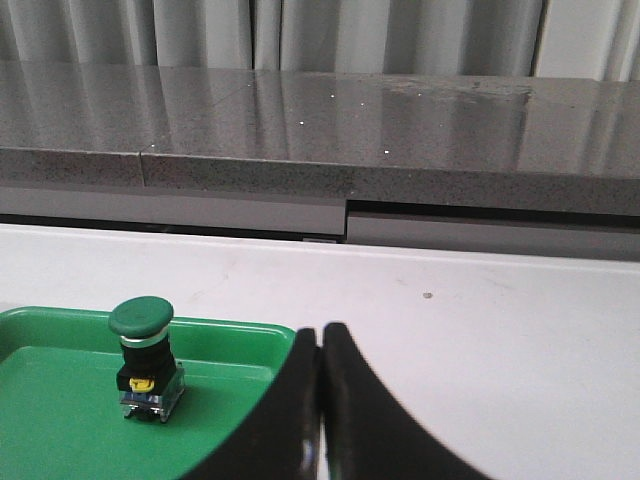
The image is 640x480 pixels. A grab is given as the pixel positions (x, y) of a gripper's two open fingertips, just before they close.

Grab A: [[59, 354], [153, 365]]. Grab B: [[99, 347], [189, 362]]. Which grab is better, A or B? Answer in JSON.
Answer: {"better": "B", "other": "finger_hits_object"}

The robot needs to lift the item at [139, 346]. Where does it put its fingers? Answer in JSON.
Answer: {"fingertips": [[96, 365], [196, 340]]}

